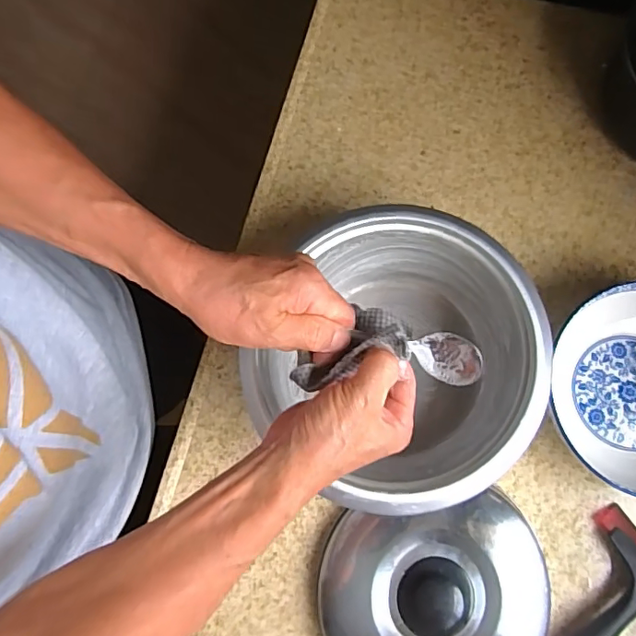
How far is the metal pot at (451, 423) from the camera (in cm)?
49.4
